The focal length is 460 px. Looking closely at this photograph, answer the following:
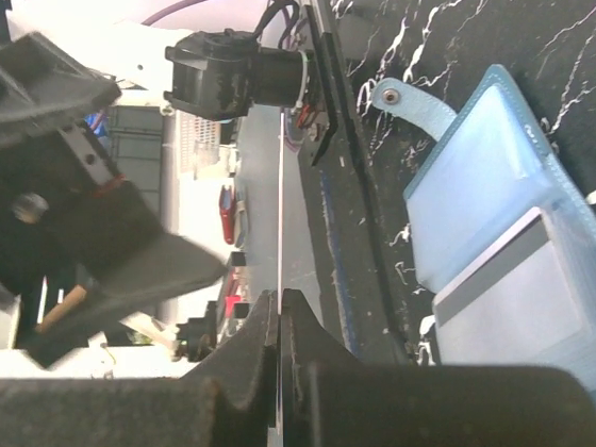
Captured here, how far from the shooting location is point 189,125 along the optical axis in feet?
3.528

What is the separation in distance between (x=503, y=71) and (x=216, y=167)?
87.5cm

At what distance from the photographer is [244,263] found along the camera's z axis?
2.988 feet

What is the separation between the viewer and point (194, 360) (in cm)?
111.3

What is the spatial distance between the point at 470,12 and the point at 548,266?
0.504 ft

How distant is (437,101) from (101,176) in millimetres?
192

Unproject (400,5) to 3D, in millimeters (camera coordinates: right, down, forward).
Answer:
(73, -155, 334)

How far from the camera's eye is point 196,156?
1.076 metres

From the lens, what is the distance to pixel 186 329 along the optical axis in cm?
111.3

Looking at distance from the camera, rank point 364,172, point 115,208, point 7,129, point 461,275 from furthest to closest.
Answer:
point 364,172, point 115,208, point 461,275, point 7,129

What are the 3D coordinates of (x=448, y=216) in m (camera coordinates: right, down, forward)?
(0.079, -0.004, 0.244)

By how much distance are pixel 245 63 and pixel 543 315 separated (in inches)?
14.98

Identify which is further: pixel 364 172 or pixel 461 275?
pixel 364 172

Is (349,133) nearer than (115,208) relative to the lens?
No

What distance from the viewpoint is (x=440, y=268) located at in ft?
0.811

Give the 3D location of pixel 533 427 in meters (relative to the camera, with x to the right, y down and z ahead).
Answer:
(0.016, 0.014, 0.031)

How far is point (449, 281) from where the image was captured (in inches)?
9.39

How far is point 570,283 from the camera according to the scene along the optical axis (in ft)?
0.539

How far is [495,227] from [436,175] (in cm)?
5.8

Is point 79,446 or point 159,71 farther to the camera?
point 159,71

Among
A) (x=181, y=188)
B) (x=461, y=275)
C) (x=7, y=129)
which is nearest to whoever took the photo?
(x=7, y=129)

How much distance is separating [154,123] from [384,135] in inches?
109.51

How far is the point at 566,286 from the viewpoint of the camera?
166 mm
